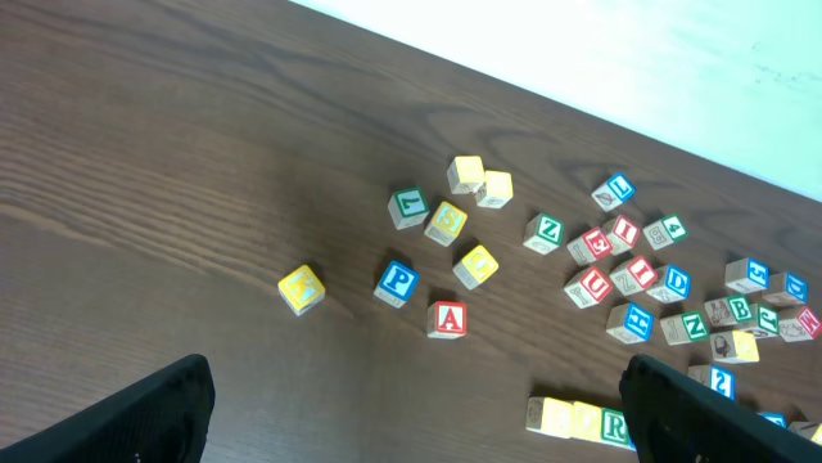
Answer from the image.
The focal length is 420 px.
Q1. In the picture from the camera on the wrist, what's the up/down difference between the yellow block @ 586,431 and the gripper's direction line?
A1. 26 centimeters down.

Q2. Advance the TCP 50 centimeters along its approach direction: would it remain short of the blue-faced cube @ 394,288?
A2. No.

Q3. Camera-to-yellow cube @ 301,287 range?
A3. Around 36 centimeters.

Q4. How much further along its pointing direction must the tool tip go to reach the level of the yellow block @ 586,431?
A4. Around 19 centimeters.

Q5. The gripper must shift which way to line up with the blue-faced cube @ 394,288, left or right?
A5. Left.

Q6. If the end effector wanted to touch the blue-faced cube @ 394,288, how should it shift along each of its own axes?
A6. 2 centimeters left, 14 centimeters down and 25 centimeters forward.

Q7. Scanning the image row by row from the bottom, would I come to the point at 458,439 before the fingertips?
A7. Yes.

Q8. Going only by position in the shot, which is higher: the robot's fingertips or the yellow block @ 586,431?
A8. The robot's fingertips.

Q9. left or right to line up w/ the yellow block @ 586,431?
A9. Right.

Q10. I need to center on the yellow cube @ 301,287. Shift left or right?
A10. Left.

